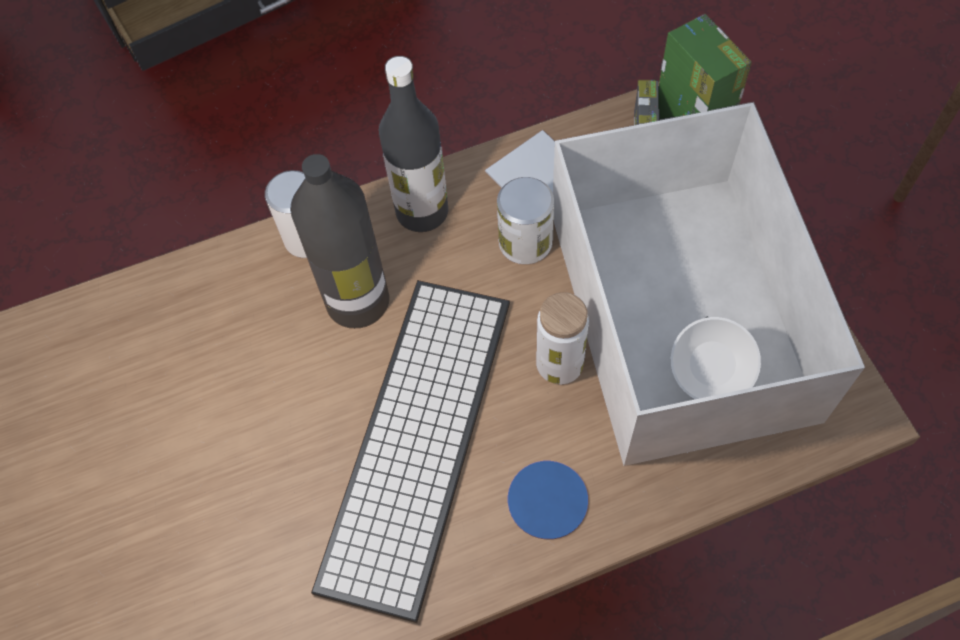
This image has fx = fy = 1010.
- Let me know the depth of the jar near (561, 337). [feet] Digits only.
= 3.9
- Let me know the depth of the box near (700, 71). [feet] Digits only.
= 4.4
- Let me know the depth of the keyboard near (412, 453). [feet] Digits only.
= 4.1
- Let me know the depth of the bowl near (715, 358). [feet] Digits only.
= 4.2
